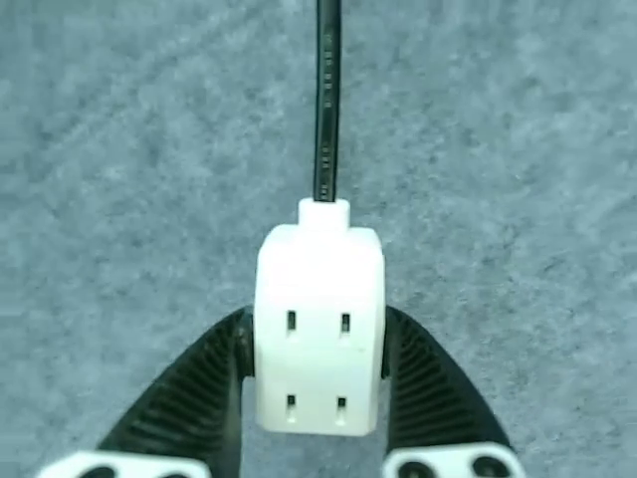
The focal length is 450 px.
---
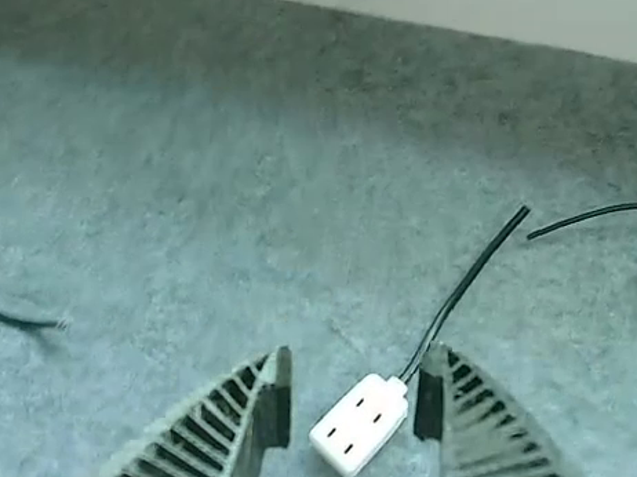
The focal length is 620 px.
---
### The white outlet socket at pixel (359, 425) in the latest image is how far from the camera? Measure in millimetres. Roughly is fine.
326

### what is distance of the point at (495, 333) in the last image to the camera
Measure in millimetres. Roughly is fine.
351

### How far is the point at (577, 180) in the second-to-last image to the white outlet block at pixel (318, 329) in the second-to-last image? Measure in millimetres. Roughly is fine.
101

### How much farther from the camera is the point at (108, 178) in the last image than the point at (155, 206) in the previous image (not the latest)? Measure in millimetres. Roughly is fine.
283

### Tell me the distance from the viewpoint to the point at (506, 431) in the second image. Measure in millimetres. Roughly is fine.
98

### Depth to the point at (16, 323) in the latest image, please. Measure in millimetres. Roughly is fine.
385

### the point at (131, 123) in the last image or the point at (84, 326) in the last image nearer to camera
point at (84, 326) in the last image

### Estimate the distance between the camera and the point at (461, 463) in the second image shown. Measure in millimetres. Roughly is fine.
93

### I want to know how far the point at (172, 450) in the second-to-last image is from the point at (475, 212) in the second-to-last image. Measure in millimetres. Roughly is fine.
115

